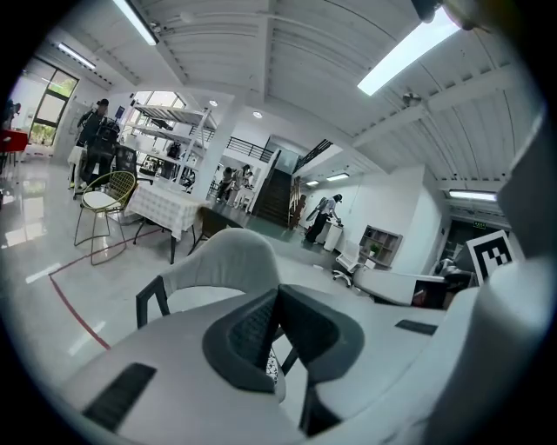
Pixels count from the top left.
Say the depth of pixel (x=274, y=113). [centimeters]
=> 212.7 centimeters.
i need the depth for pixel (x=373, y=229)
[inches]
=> 98.4 inches.
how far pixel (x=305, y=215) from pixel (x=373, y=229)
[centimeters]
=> 374.6 centimeters.
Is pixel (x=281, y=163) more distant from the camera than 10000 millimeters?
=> No.
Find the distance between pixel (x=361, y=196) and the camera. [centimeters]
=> 329.6 centimeters.
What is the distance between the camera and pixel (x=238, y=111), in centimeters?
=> 194.8 centimeters.
